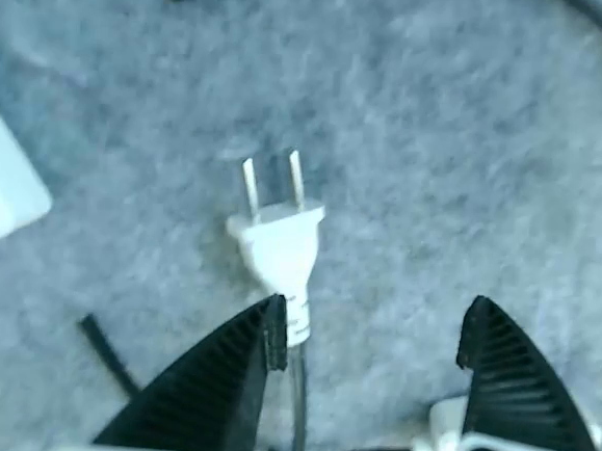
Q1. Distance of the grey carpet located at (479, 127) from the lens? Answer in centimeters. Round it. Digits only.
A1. 13

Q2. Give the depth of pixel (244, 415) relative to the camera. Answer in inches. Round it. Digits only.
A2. 4

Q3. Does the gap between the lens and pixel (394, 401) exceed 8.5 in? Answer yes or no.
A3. no

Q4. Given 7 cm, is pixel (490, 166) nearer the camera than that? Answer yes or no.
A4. no

